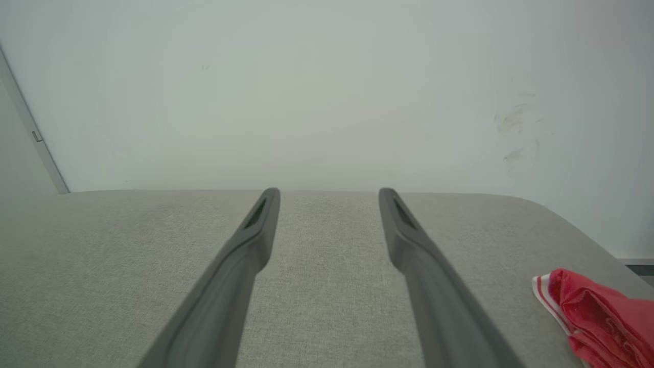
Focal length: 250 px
### What depth does the camera see the point at (257,257) at (centimetres)? No need to be exact.
Roughly 8 cm

### Which is farther from the spot the photo was taken from, the garment near (597,319) or the point at (584,169)?
The point at (584,169)

### Is the point at (566,316) less than 12 cm away from where the picture was taken? Yes or no?
No

### What depth would a depth sensor at the camera report for the point at (515,323) (centimetres)? No need to be exact.
Roughly 22 cm

### Taking the point at (456,209) as the reference, how far behind it is the point at (144,116) in depth (centimetres)? No need to be exact.
Roughly 27 cm

### Depth of the point at (224,222) from the viewer (centimetres)? No need to be exact.
Roughly 39 cm

### Checking: how far is the garment near (597,319) from the point at (144,116) (centimetres)? No need to be exact.
Roughly 93 cm

